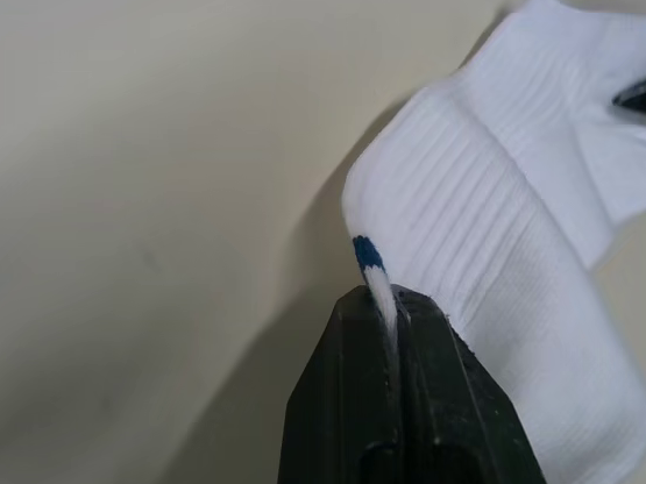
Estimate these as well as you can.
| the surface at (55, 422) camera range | 79mm |
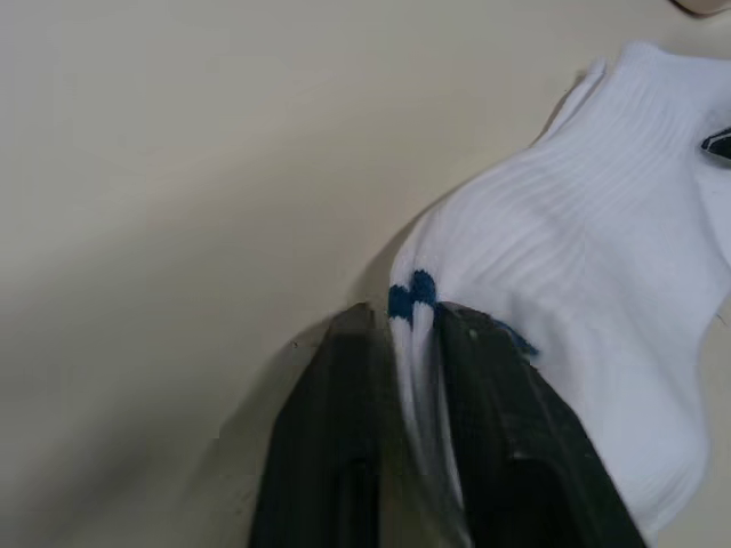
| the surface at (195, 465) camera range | 83mm |
